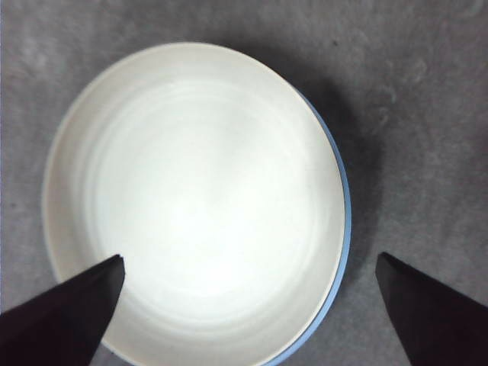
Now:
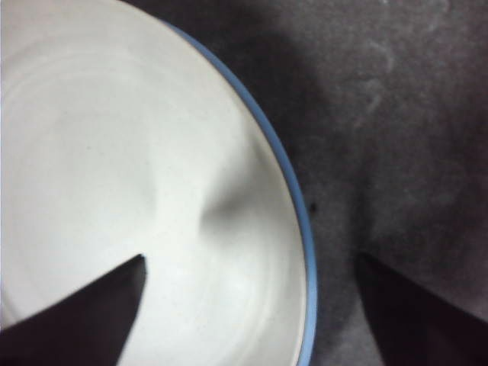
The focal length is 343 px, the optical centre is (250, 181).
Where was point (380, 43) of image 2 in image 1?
[388, 85]
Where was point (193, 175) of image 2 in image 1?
[263, 162]
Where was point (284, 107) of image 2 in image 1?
[327, 121]
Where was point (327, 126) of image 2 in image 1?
[355, 133]
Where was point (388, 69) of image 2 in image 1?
[393, 100]
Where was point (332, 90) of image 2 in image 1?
[359, 111]
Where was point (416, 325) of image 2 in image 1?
on the gripper
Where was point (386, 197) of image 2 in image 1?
[391, 176]
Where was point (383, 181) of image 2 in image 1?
[389, 166]
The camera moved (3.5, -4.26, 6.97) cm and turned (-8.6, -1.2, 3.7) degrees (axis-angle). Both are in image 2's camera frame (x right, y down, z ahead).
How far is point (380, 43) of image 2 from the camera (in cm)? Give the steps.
Match in image 1: (388, 85)
Lens distortion: small
With the camera's turn undone = (388, 85) rotated by (8.6, 1.2, -3.7) degrees = (396, 16)
Parallax in y = 16 - 43 = -27 px
Pixels from centre = 16 - 181 = -165 px
Depth = (focal length * move down - pixels from centre * move ahead) / parallax = (343 * (-4.26) - (-165) * 6.97) / (-27) = (-1461.18 - (-1150.05)) / (-27) = -311.13 / (-27) = 11.5 cm
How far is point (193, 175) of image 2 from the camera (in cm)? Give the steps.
Match in image 1: (263, 162)
Lens distortion: small
With the camera's turn undone = (263, 162) rotated by (8.6, 1.2, -3.7) degrees = (268, 108)
Parallax in x = 268 - 193 = 75 px
Pixels from centre = 268 - 250 = 18 px
Depth = (focal length * move right - pixels from centre * move ahead) / parallax = (343 * 3.5 - 18 * 6.97) / 75 = (1200.5 - 125.46) / 75 = 1075.04 / 75 = 14.3 cm
